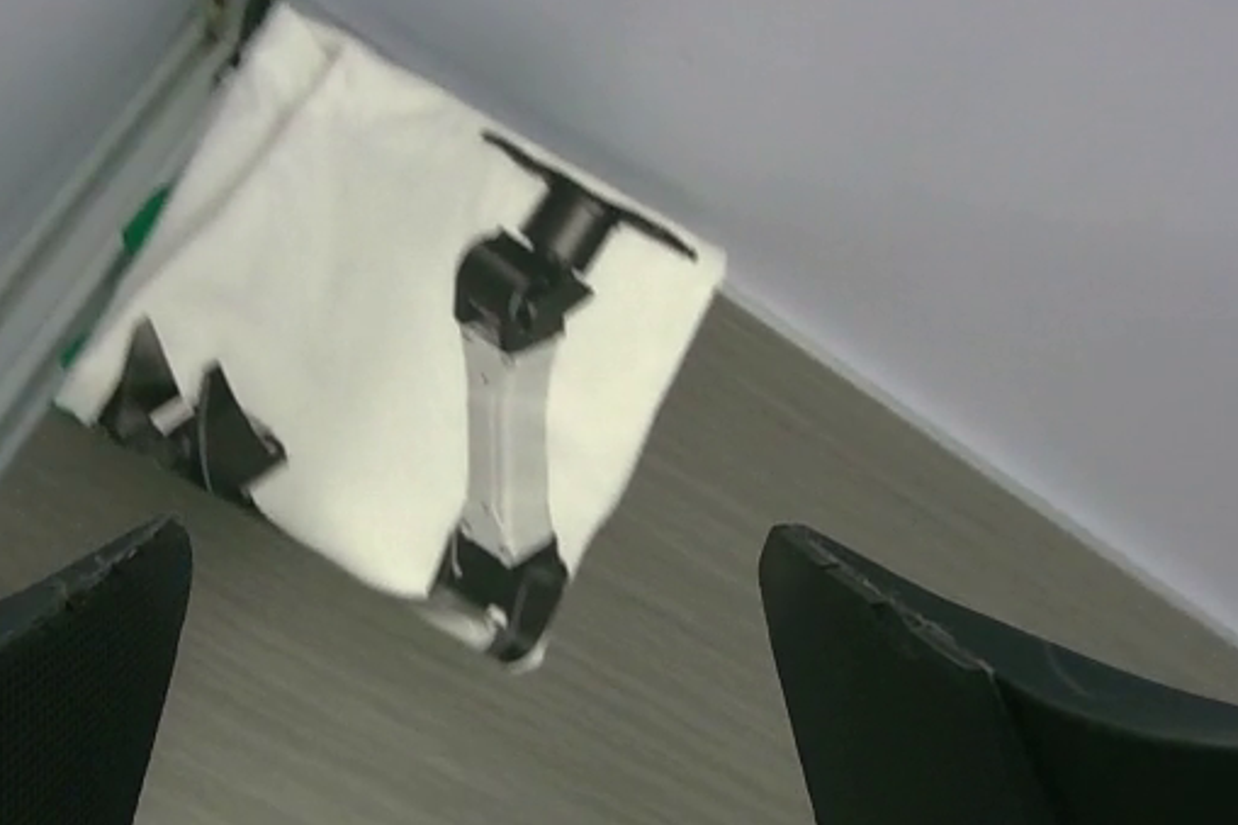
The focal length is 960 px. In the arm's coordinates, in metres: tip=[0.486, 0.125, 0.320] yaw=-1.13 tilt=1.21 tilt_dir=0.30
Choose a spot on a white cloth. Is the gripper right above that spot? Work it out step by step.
White cloth: at (339, 186)
Where the gripper would land: (249, 658)
Offset right in the picture ~ 0.016 m
Offset up in the picture ~ 0.197 m
Picture right, in the arm's axes = (cos(yaw), sin(yaw)) = (cos(-1.13), sin(-1.13)) = (0.427, -0.904)
Picture up, in the arm's axes = (-sin(yaw), cos(yaw)) = (0.904, 0.427)
Move = offset right * picture right + offset up * picture up = 0.016 * (0.427, -0.904) + 0.197 * (0.904, 0.427) = (0.185, 0.070) m
Target = tip + move = (0.486, 0.125) + (0.185, 0.070) = (0.671, 0.195) m
Distance to move = sqrt(0.185**2 + 0.070**2) = 0.198 m
Lined up (within 0.02 m)? 0.198 >= 0.02, so no
